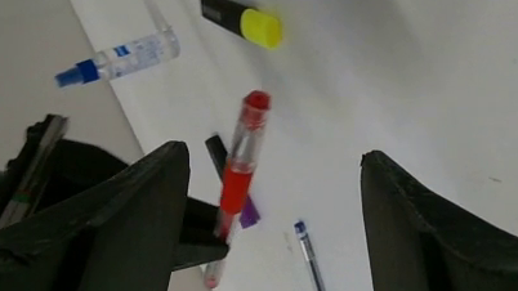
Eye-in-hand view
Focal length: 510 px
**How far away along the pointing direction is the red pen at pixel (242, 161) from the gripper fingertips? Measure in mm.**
The red pen at pixel (242, 161) lies ahead of the gripper tips, along the gripper axis, by 14 mm.

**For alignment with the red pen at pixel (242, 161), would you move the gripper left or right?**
The red pen at pixel (242, 161) lies to the gripper's left.

